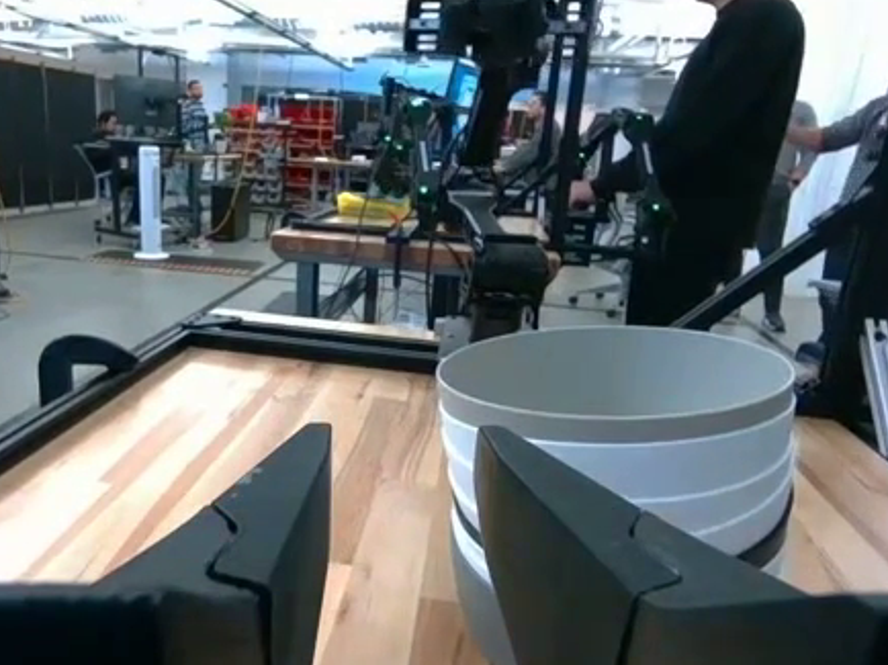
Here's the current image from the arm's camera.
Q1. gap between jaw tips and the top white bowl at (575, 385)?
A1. approx 11.5 in

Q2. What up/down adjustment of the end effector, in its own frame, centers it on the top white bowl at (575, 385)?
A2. down by 3.8 in

